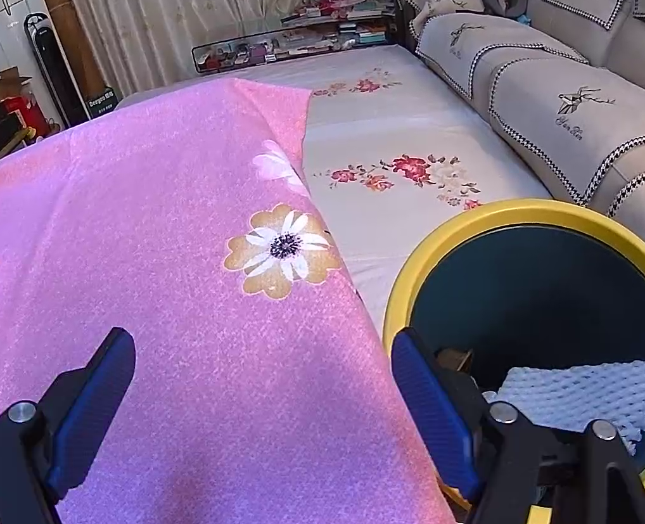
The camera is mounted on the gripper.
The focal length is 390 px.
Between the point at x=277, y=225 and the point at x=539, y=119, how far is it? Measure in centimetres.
99.1 cm
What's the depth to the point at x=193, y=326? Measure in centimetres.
17.5 cm
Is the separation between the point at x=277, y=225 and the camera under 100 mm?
nope
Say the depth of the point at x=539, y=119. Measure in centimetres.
89.6 cm
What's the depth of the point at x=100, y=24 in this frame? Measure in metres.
2.000 m
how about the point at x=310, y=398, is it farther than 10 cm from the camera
yep
